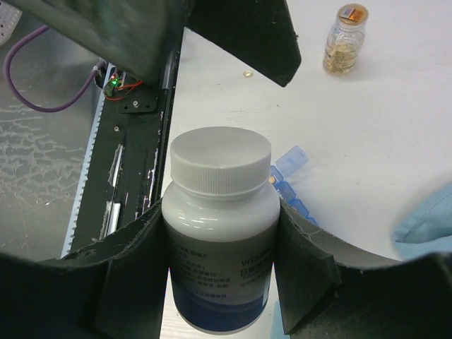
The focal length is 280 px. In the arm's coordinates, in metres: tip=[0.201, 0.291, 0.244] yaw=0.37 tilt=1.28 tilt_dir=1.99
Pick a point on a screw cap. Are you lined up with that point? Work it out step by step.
Screw cap: pixel (220, 161)
Going straight down, the gripper lands at: (222, 201)
Gap right in the image ~ 0.008 m
Gap up in the image ~ -0.003 m
Image right, in the arm's axes = (cos(yaw), sin(yaw)) = (cos(0.37), sin(0.37)) = (0.932, 0.362)
Image up, in the arm's axes = (-sin(yaw), cos(yaw)) = (-0.362, 0.932)
Move = gap right * image right + gap up * image up = 0.008 * (0.932, 0.362) + (-0.003) * (-0.362, 0.932) = (0.009, 0.000) m
New position = tip + move = (0.201, 0.291) + (0.009, 0.000) = (0.210, 0.291) m
Length of the move = sqrt(0.009**2 + 0.000**2) = 0.009 m
Lined up (within 0.02 m)? 0.009 < 0.02, so yes
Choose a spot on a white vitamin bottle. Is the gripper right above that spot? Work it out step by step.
White vitamin bottle: pixel (220, 275)
Going straight down, the gripper lands at: (222, 201)
Gap right in the image ~ 0.004 m
Gap up in the image ~ -0.038 m
Image right, in the arm's axes = (cos(yaw), sin(yaw)) = (cos(0.37), sin(0.37)) = (0.932, 0.362)
Image up, in the arm's axes = (-sin(yaw), cos(yaw)) = (-0.362, 0.932)
Move = gap right * image right + gap up * image up = 0.004 * (0.932, 0.362) + (-0.038) * (-0.362, 0.932) = (0.017, -0.034) m
New position = tip + move = (0.201, 0.291) + (0.017, -0.034) = (0.218, 0.257) m
Length of the move = sqrt(0.017**2 + (-0.034)**2) = 0.038 m
Lined up (within 0.02 m)? 0.038 >= 0.02, so no
